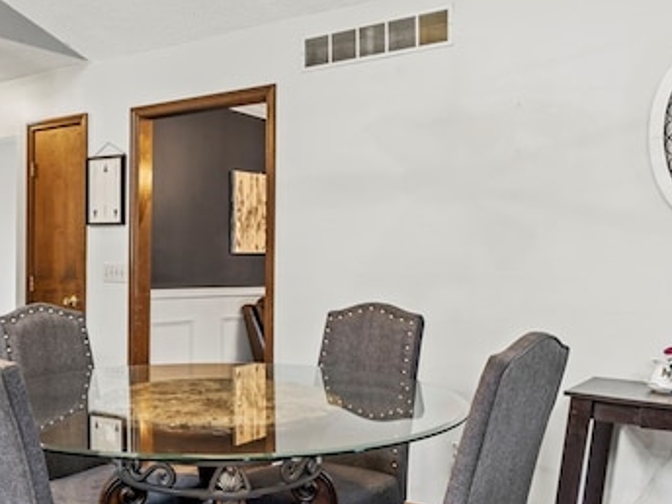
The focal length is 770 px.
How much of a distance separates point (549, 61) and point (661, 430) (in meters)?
1.56

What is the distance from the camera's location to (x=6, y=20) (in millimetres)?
4218

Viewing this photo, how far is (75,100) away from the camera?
4.88 meters

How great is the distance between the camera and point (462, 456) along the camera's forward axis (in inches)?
60.5

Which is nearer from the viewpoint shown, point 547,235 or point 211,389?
point 211,389

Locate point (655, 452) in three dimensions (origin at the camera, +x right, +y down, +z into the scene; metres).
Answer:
(1.24, 0.79, 3.16)

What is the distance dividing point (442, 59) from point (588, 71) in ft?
2.14

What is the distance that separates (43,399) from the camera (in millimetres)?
2214

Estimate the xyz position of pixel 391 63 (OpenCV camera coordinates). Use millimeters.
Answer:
(257, -906, 3773)

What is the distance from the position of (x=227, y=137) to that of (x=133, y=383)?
359 centimetres

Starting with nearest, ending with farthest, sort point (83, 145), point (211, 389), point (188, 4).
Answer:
point (211, 389)
point (188, 4)
point (83, 145)

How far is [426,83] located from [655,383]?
165 cm

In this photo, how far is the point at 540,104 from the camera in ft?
11.2

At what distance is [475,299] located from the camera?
354 cm

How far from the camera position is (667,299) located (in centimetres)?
315

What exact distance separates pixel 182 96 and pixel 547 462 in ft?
9.01

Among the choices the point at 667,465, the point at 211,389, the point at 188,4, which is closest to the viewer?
the point at 211,389

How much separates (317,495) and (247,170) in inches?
164

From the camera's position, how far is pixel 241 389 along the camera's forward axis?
248cm

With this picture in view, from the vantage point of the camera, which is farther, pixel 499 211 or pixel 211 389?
pixel 499 211

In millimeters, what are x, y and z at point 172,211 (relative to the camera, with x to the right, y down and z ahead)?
(-1143, -280, 5265)

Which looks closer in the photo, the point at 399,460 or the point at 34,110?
the point at 399,460

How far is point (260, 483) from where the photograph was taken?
2.09 meters
